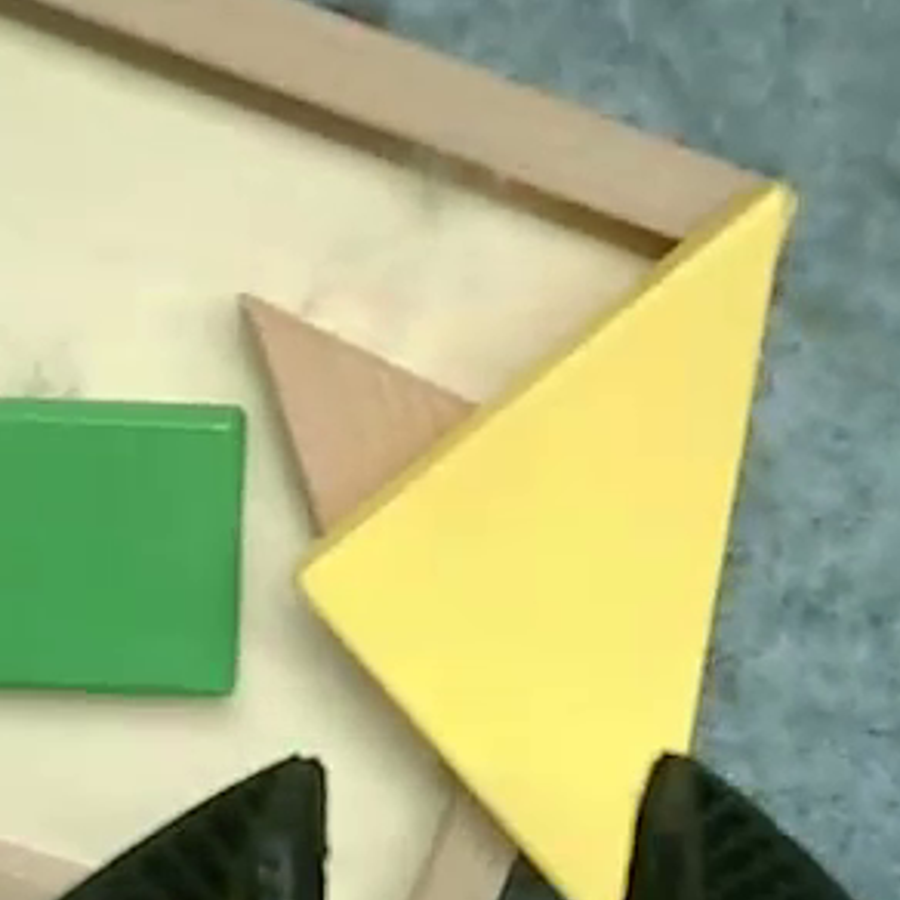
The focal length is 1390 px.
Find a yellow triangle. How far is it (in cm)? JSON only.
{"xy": [522, 587], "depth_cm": 16.3}
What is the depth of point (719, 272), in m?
0.156
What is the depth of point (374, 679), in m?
0.179
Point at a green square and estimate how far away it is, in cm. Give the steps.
Pixel: (90, 510)
Edge pixels: (86, 689), (93, 402)
Size in pixels = √((93 - 86)² + (689 - 402)²) = 287 px
Real size ≈ 3.5 cm
Distance = focal length · real size / size in pixels = 1390 · 3.5 / 287 = 17.0 cm
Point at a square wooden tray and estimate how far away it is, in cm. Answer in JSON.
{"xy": [7, 146], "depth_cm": 16.5}
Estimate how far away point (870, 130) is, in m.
0.166
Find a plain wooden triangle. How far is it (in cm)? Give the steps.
Pixel: (359, 414)
Edge pixels: (259, 300), (398, 473)
Size in pixels = √((398 - 259)² + (473 - 300)²) = 222 px
Real size ≈ 2.6 cm
Distance = focal length · real size / size in pixels = 1390 · 2.6 / 222 = 16.3 cm
